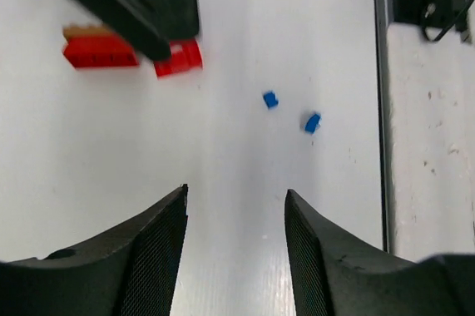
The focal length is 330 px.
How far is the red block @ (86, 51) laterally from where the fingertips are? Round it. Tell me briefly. About 14cm left, I think.
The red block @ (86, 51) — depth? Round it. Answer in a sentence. It's roughly 30cm from the lens.
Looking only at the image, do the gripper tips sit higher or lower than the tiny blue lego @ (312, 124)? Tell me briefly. In the image, the gripper tips appear lower than the tiny blue lego @ (312, 124).
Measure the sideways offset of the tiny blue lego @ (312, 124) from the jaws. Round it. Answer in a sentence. It's 7cm right.
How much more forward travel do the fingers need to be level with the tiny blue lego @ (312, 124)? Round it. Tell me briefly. Estimated 16cm.
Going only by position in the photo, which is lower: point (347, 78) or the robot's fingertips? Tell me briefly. In the photo, the robot's fingertips appear lower than point (347, 78).
